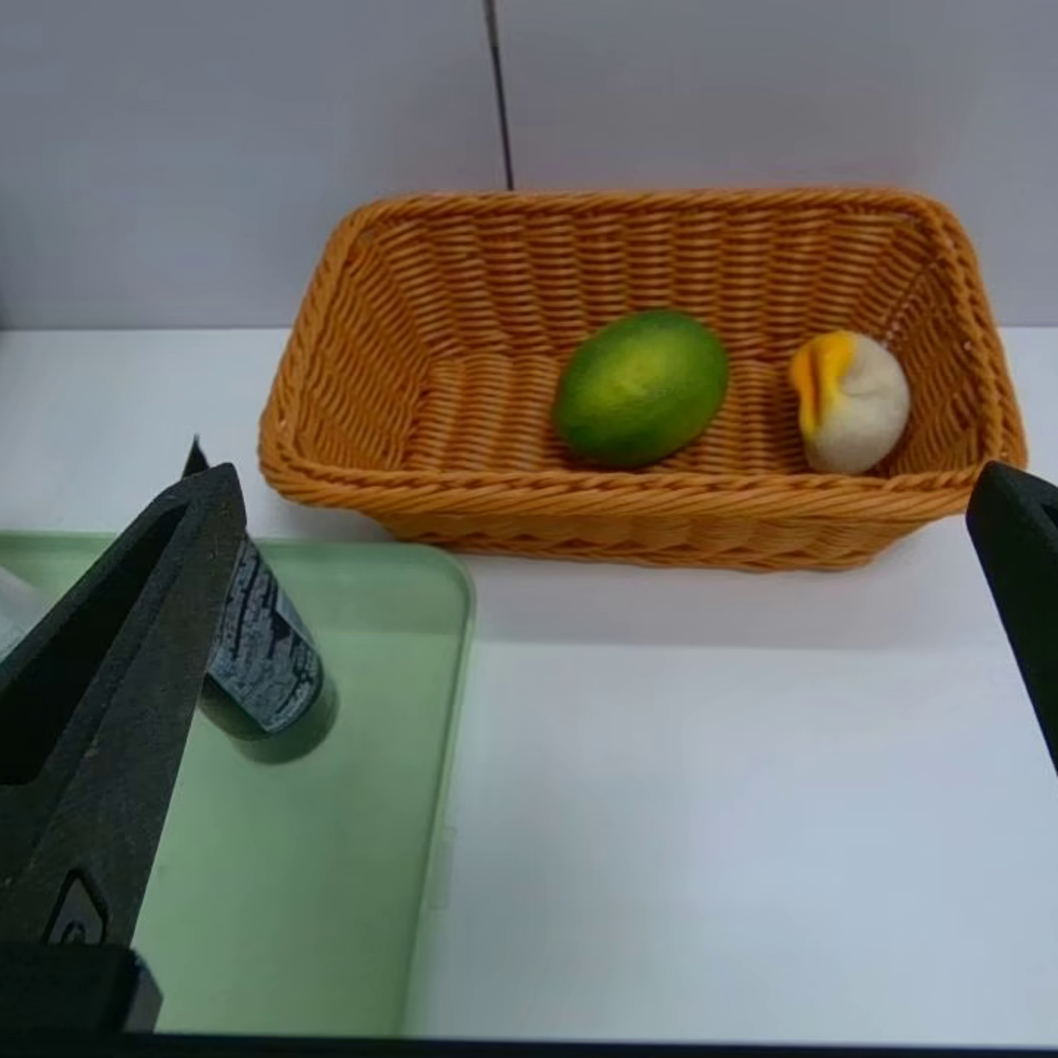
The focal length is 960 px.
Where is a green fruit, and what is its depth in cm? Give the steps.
Position in the image: (647, 372)
Endpoints: (561, 436), (719, 341)
Size in the image = sqrt((719 - 561)**2 + (436 - 341)**2) = 184 px
Actual size ~ 8.1 cm
Distance from the camera = focal length * actual size / size in the image = 960 * 8.1 / 184 = 42.3 cm
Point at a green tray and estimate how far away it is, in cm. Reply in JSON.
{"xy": [281, 913], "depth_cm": 35.3}
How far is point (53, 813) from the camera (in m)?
0.070
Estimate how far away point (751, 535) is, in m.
0.394
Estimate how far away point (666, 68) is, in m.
0.420
